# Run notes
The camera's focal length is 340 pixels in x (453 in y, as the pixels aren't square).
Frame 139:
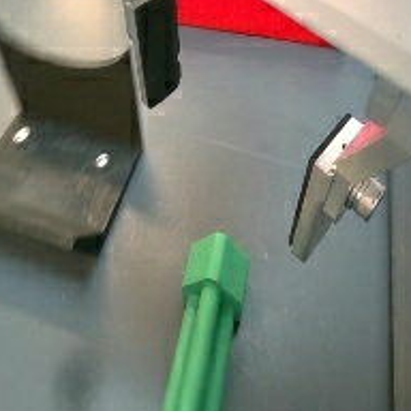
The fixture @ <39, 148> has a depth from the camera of 11.2 in.
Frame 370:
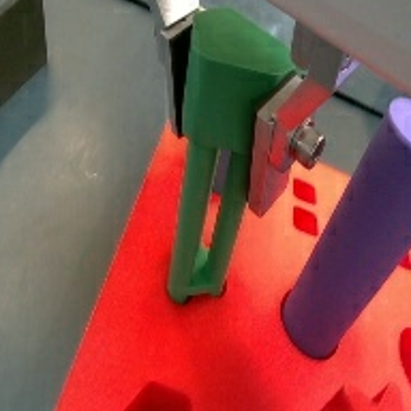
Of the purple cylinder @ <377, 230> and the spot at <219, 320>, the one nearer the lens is the purple cylinder @ <377, 230>.
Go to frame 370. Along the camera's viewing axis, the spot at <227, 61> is 4.5 in out.
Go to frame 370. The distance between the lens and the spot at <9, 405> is 7.0 in.
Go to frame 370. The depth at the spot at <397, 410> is 4.6 in.
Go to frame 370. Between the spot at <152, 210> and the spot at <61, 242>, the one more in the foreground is the spot at <152, 210>.
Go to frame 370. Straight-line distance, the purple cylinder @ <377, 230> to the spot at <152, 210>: 5.0 in.
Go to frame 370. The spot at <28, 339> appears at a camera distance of 7.8 in.
